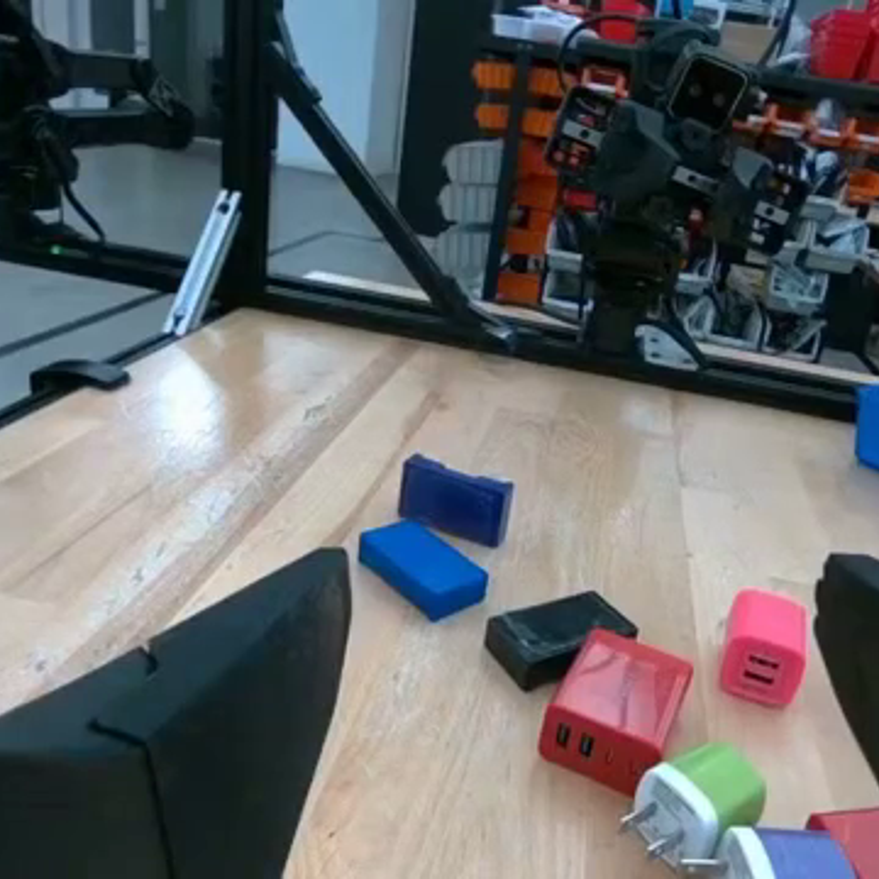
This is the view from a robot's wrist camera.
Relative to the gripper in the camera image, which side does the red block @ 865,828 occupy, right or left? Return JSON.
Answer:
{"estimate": "right"}
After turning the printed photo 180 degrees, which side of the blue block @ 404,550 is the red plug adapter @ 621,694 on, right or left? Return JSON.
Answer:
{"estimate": "left"}
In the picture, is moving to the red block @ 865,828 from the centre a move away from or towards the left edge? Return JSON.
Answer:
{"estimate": "away from"}
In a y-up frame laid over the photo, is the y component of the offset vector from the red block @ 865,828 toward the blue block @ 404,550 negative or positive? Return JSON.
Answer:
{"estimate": "positive"}
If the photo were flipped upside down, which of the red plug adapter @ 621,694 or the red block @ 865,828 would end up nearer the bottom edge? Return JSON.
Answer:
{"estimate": "the red plug adapter"}
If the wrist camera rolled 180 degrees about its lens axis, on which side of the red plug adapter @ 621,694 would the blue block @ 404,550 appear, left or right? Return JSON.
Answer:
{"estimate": "right"}
